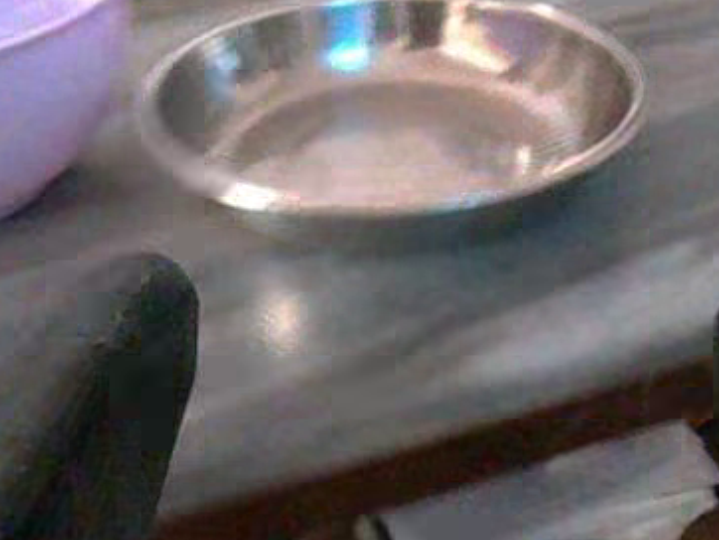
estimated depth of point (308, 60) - 29.5 centimeters
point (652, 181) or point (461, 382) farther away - Point (652, 181)
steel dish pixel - (392, 128)
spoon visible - No
